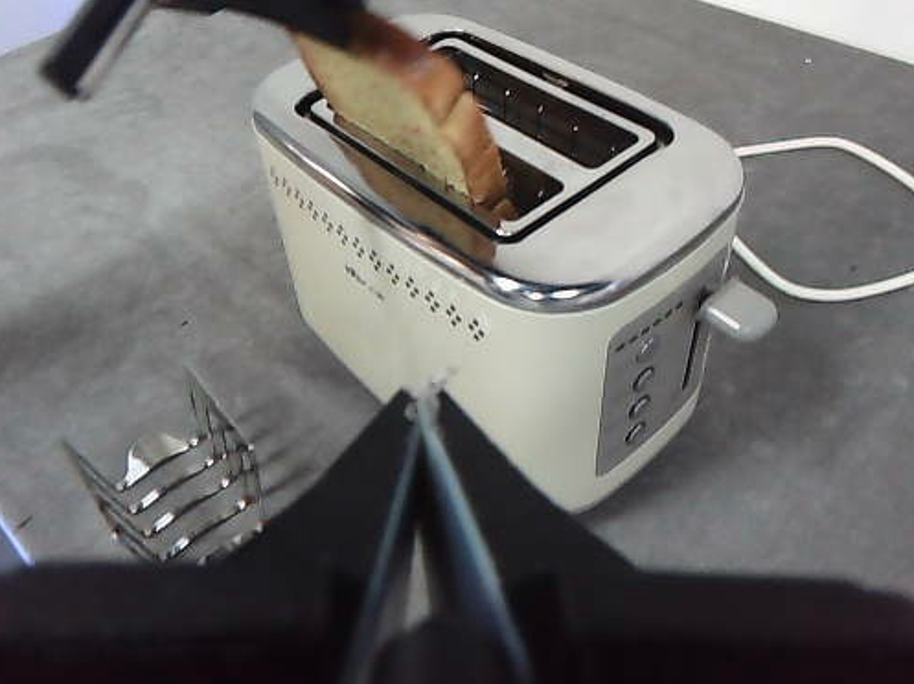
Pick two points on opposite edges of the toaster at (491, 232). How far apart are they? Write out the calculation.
Actual size ≈ 26.9 cm
Edges: (257, 94), (705, 358)
Size in pixels = √((705 - 257)² + (358 - 94)²) = 520 px
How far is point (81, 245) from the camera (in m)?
0.636
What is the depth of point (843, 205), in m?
0.611
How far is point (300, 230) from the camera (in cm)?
45.5
